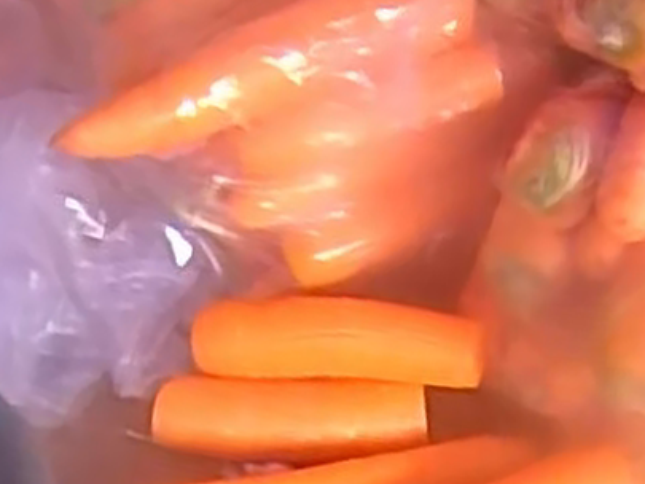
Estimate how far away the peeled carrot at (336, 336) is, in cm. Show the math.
Opposite edges: (189, 334), (482, 345)
Physical span ≈ 16.2 cm
Span in pixels = √((482 - 189)² + (345 - 334)²) = 293 px
Focal length ≈ 1240 px
Distance = focal length × physical span / span in pixels = 1240 × 16.2 / 293 = 68.6 cm
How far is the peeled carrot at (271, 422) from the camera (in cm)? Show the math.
Opposite edges: (151, 415), (427, 425)
Physical span ≈ 15.1 cm
Span in pixels = √((427 - 151)² + (425 - 415)²) = 276 px
Distance = focal length × physical span / span in pixels = 1240 × 15.1 / 276 = 67.8 cm
